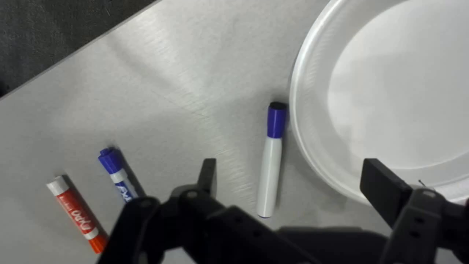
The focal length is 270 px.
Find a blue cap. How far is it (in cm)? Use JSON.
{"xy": [276, 122], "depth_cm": 25.3}
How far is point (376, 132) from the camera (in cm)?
25.7
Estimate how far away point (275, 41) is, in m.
0.241
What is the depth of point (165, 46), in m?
0.257
